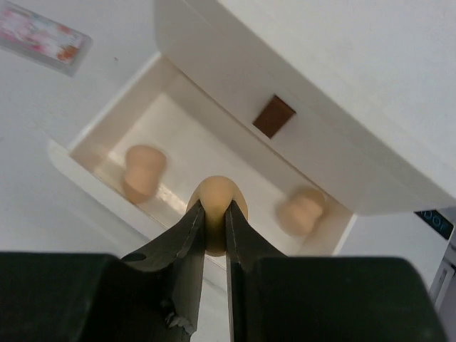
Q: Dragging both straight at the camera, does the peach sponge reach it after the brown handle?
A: No
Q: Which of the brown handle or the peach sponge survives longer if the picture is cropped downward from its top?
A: The peach sponge
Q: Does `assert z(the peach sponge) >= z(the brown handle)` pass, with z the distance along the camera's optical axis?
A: No
